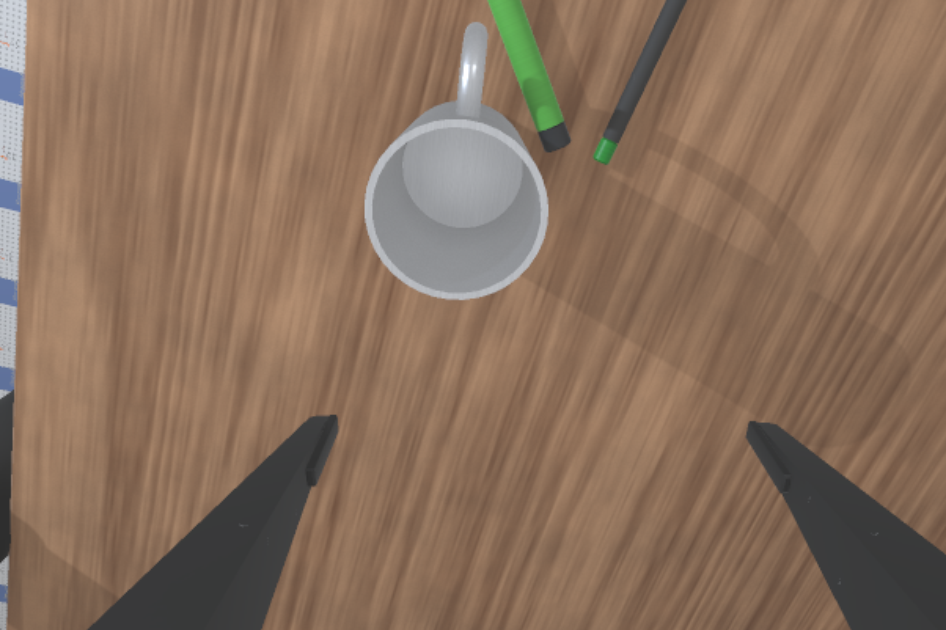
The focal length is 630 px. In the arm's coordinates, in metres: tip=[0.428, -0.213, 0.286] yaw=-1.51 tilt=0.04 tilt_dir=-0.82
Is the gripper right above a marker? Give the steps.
Marker: at (517, 36)
Where the gripper would land: (500, 188)
Gap right in the image ≈ 0.007 m
Gap up in the image ≈ 0.079 m
Image right, in the arm's axes = (cos(yaw), sin(yaw)) = (cos(-1.51), sin(-1.51)) = (0.061, -0.998)
Image up, in the arm's axes = (-sin(yaw), cos(yaw)) = (0.998, 0.061)
Move = gap right · image right + gap up · image up = 0.007 · (0.061, -0.998) + 0.079 · (0.998, 0.061) = (0.079, -0.002) m
Goal = tip + move = (0.428, -0.213) + (0.079, -0.002) = (0.507, -0.215) m
Length of the move = √(0.079² + (-0.002)²) = 0.079 m
Lined up (within 0.02 m)? 0.079 ≥ 0.02, so no
